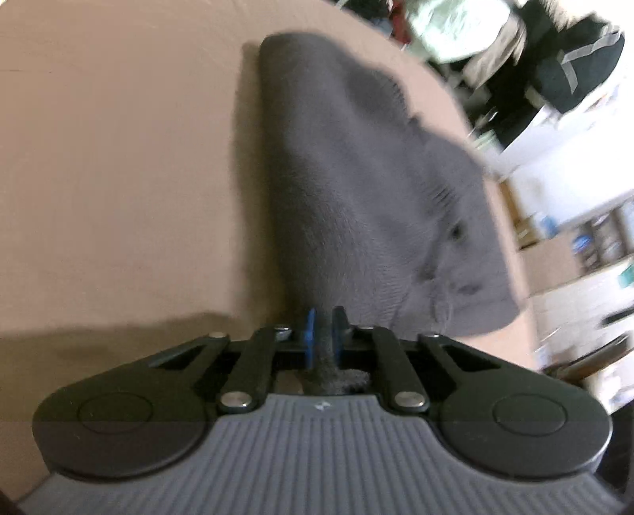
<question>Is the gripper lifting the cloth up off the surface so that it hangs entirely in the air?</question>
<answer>No, it isn't.</answer>
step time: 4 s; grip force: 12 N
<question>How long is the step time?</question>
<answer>The step time is 4 s.</answer>
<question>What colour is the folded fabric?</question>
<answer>Dark grey.</answer>
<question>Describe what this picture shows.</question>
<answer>A folded grey cloth lies on a flat tan surface, with a dark gripper at the bottom of the view reaching toward its near end. In the blurry background on the right there are piled fabrics, including a dark one, and a cluttered area with shelves and a pale floor.</answer>
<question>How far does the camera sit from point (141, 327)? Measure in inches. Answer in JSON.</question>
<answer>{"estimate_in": 5.4}</answer>
